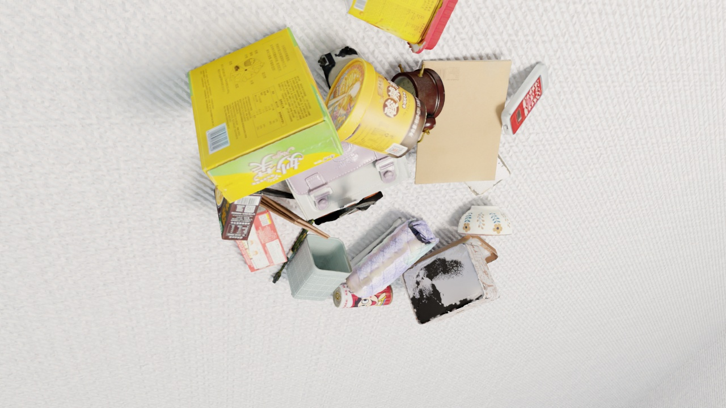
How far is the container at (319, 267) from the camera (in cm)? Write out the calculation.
Opposite edges: (316, 235), (316, 300)
Actual size ≈ 13.2 cm
Size in pixels = 300 - 235 = 65 px
Focal length ≈ 520 px
Depth = focal length × actual size / size in pixels = 520 × 13.2 / 65 = 105.6 cm
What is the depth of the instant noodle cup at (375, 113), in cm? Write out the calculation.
Opposite edges: (332, 83), (415, 145)
Actual size ≈ 14.7 cm
Size in pixels = √((415 - 332)² + (145 - 83)²) = 104 px
Depth = focal length × actual size / size in pixels = 520 × 14.7 / 104 = 73.5 cm
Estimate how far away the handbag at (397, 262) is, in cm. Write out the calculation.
Opposite edges: (350, 291), (428, 225)
Actual size ≈ 21.4 cm
Size in pixels = √((428 - 350)² + (291 - 225)²) = 102 px
Depth = focal length × actual size / size in pixels = 520 × 21.4 / 102 = 109.1 cm
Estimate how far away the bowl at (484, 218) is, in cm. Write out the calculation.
Opposite edges: (458, 225), (511, 226)
Actual size ≈ 11.5 cm
Size in pixels = √((511 - 458)² + (226 - 225)²) = 53 px
Depth = focal length × actual size / size in pixels = 520 × 11.5 / 53 = 112.8 cm
